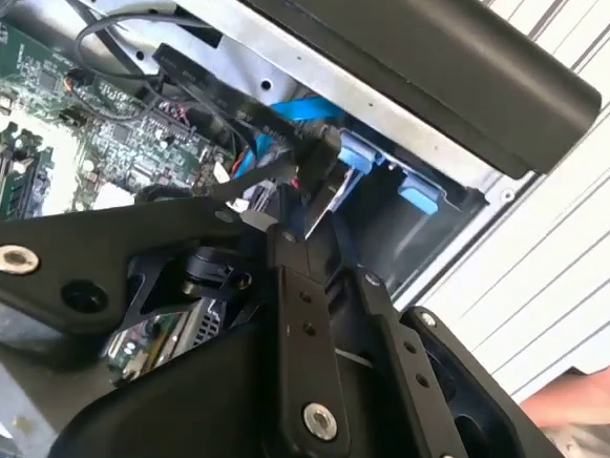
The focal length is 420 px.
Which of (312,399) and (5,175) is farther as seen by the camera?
(5,175)

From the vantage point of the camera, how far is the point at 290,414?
0.063 metres

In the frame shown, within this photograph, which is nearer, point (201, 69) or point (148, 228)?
point (148, 228)

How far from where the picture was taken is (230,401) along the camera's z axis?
0.069 meters

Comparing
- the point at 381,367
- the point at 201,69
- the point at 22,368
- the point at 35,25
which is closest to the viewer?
the point at 22,368

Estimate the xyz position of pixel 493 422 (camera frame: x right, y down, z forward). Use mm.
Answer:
(41, 42, 91)

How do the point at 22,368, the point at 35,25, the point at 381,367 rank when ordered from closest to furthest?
the point at 22,368 < the point at 381,367 < the point at 35,25

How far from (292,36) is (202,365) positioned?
10.6 cm

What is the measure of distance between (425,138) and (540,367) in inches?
14.78

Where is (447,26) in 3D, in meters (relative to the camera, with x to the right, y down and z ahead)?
(0.044, -0.063, 0.131)

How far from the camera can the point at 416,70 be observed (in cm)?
13.5

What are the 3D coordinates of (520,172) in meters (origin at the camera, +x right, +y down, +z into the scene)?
(0.076, -0.020, 0.149)

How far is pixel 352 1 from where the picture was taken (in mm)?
127

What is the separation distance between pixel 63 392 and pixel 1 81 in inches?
12.77

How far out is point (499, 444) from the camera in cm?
8.8

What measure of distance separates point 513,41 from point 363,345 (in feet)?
0.358

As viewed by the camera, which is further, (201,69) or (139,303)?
(201,69)

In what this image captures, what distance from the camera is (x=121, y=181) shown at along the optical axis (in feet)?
1.067

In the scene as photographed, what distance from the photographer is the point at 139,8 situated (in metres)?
0.195

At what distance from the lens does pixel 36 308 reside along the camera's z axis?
0.061 m

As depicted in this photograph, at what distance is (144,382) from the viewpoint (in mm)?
65

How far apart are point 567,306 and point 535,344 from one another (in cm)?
5.0

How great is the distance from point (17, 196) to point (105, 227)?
305mm
